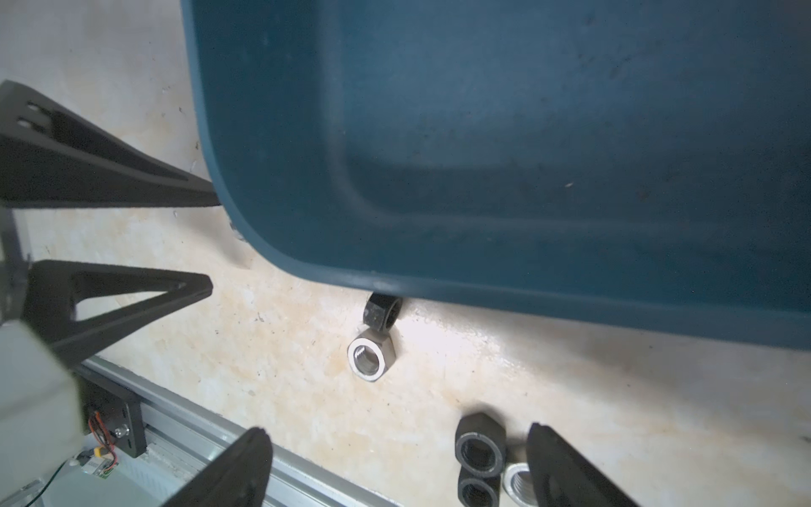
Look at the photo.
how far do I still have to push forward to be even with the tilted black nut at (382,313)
5.3 cm.
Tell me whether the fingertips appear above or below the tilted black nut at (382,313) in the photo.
Below.
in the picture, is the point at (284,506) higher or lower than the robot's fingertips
Lower.
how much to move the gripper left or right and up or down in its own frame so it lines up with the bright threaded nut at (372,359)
1.7 cm to the left, 2.9 cm down.
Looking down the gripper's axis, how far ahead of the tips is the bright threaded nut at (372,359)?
6.4 cm.
